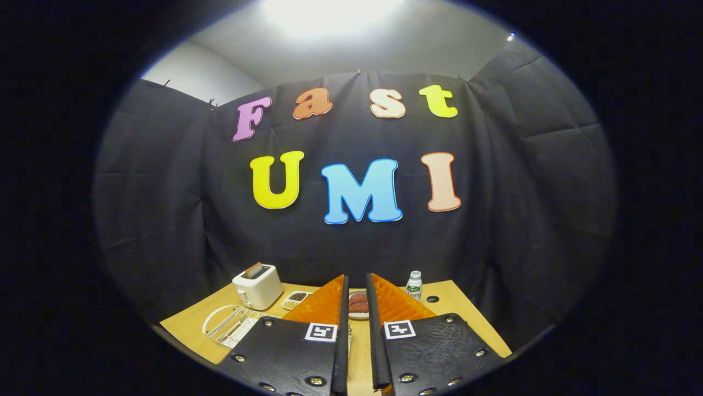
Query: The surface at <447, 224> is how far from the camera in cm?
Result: 73.7 centimetres.
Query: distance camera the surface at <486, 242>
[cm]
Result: 70.3 centimetres.
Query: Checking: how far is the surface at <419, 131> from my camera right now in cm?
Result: 74.4 centimetres.
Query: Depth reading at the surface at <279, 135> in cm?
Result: 78.4 centimetres.
